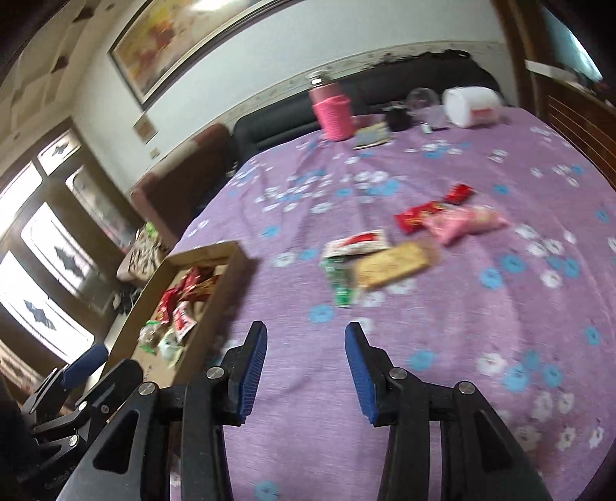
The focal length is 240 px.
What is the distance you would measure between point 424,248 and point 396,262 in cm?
3.7

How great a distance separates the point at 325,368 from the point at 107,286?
3.276 metres

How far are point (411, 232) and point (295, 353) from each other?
17.3 cm

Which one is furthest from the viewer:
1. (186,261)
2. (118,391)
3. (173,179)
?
(173,179)

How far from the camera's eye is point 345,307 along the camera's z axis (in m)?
0.216

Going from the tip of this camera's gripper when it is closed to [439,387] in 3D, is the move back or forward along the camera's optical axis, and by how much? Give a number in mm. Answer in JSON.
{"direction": "back", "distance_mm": 62}

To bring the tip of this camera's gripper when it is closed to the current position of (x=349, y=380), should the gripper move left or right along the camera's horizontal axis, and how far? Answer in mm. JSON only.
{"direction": "right", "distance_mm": 34}

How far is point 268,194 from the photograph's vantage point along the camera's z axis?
18.04 inches

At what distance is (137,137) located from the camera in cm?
185.4

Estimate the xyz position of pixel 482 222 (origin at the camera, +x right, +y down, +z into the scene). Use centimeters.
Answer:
(18.1, -4.4, 18.8)

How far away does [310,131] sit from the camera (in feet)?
4.359

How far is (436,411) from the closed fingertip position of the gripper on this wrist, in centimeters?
8.3

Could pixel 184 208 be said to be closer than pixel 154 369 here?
No

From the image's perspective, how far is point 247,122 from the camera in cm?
145.0

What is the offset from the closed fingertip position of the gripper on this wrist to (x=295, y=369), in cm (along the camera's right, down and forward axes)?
(-0.9, 5.4, 6.5)

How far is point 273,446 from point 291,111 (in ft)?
5.286

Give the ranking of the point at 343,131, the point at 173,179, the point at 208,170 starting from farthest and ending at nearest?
the point at 208,170
the point at 173,179
the point at 343,131

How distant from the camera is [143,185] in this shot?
109.2cm

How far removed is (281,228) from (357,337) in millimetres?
267

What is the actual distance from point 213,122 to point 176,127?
17.67 inches

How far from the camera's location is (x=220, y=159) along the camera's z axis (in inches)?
62.49

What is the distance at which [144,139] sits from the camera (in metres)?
1.872

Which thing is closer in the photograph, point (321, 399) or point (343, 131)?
point (321, 399)

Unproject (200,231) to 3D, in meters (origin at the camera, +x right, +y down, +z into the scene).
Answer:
(-0.228, -0.076, 0.479)

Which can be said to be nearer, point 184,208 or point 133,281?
point 184,208

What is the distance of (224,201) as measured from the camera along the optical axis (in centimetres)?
53.9

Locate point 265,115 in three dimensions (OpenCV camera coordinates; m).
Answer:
(-0.270, -1.038, 1.378)
